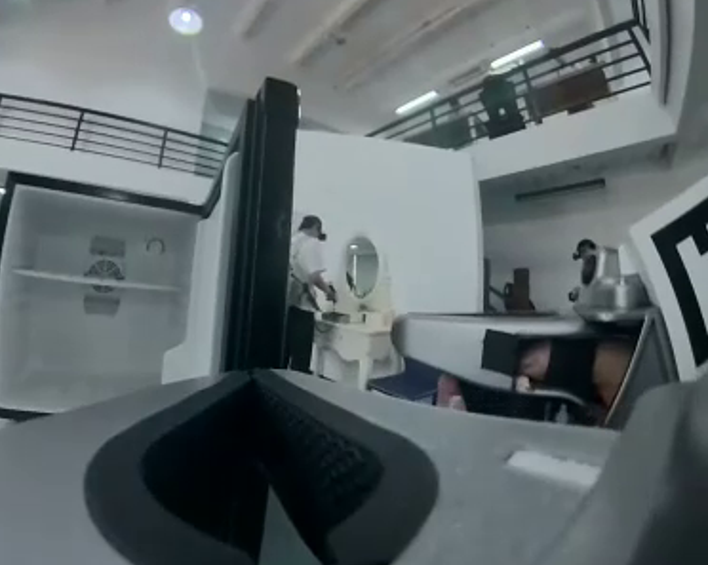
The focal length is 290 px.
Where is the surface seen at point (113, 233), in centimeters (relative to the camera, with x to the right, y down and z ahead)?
(-57.8, -10.3, 53.1)

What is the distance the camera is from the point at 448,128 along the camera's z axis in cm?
388.9

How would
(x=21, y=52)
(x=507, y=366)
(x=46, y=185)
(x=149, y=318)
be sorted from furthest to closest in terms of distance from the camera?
(x=21, y=52) > (x=149, y=318) > (x=46, y=185) > (x=507, y=366)

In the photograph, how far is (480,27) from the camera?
4323 mm

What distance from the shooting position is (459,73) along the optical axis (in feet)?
17.191

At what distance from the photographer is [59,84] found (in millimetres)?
2232

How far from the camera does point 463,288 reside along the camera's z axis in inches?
85.80

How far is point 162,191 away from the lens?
3796 millimetres

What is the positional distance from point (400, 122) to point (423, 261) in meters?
3.029

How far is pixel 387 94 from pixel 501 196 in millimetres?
3915

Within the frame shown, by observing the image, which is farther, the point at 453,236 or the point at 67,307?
the point at 453,236

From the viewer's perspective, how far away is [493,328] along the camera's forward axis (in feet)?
0.451

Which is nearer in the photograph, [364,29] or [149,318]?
[149,318]

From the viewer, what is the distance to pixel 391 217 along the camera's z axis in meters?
2.560

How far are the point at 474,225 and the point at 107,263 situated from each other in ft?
7.209

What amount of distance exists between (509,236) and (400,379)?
2.911m

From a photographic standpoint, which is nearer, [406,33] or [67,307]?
[67,307]

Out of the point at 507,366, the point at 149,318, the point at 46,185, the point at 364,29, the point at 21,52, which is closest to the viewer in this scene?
the point at 507,366

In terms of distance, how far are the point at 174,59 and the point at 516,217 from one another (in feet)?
20.440

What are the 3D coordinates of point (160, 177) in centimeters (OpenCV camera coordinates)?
(-308.7, -167.3, 374.2)

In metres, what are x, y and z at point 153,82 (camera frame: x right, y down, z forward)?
(-3.291, -3.473, 3.363)

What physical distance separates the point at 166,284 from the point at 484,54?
6.926 meters

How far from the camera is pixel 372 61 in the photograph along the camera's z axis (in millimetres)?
5105
